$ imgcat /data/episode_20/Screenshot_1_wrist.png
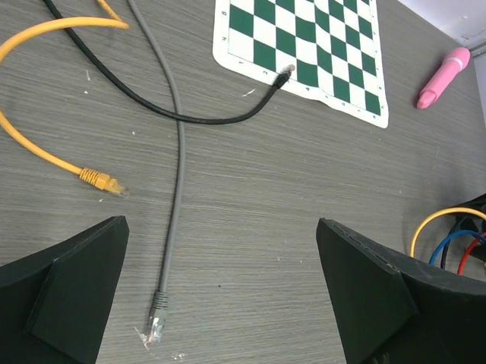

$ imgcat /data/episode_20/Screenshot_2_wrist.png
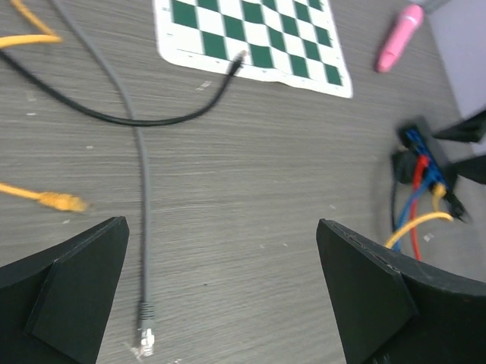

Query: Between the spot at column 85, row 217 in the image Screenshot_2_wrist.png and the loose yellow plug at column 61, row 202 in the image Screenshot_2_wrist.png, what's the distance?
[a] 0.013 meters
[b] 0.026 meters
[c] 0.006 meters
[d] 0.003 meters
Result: b
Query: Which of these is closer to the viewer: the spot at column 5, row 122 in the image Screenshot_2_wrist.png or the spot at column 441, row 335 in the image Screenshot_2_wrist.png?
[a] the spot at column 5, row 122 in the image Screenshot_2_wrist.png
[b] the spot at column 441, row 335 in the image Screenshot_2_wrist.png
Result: b
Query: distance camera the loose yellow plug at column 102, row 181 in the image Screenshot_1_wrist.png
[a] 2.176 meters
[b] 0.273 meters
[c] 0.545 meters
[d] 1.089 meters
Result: b
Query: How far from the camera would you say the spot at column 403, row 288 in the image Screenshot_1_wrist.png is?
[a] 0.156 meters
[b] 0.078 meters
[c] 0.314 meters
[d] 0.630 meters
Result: b
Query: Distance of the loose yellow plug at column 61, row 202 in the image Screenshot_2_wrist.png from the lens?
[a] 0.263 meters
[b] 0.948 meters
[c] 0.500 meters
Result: a
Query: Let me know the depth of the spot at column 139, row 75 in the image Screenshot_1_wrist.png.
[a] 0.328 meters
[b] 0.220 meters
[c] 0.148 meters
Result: a
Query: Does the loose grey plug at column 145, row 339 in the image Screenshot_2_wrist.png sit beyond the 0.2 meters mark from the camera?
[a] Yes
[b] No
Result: a
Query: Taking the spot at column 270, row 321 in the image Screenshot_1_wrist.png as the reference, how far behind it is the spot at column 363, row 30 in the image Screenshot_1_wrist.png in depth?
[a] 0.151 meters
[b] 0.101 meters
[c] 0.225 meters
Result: c
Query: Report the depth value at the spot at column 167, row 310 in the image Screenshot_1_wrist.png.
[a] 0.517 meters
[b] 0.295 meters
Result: b
